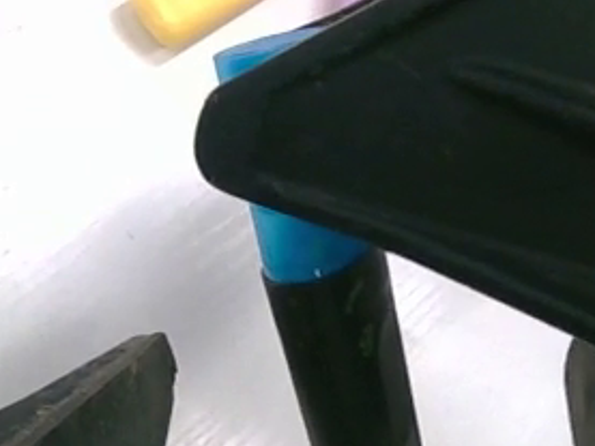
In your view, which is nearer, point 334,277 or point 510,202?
point 510,202

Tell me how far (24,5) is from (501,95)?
224mm

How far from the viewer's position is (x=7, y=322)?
0.857 ft

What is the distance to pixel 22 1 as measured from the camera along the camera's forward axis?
0.924 ft

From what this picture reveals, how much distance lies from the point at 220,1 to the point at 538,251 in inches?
8.54

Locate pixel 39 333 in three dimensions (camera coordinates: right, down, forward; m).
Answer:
(-0.077, 0.034, 0.264)

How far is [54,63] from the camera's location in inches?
11.10

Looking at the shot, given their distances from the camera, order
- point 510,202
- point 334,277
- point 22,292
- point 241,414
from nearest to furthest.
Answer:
point 510,202 → point 334,277 → point 22,292 → point 241,414

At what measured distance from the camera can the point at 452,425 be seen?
31.7 centimetres

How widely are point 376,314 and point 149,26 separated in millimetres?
192

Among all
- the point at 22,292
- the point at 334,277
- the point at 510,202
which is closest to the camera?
the point at 510,202

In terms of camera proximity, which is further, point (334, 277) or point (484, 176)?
point (334, 277)

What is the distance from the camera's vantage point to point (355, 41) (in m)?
0.100

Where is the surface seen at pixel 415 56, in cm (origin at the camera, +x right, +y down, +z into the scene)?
(1.4, -1.9, 9.8)

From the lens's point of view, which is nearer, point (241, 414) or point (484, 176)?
point (484, 176)

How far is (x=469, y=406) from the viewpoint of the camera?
321 mm

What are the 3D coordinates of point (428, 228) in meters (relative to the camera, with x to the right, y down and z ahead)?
(0.016, 0.001, 0.103)

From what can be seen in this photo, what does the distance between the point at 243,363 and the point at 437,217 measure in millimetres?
196

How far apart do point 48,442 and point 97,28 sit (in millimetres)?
211

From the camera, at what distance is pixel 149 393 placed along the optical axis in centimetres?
14.2

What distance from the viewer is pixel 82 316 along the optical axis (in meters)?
0.270

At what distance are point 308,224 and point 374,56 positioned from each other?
0.091ft

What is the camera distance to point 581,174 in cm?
9.4
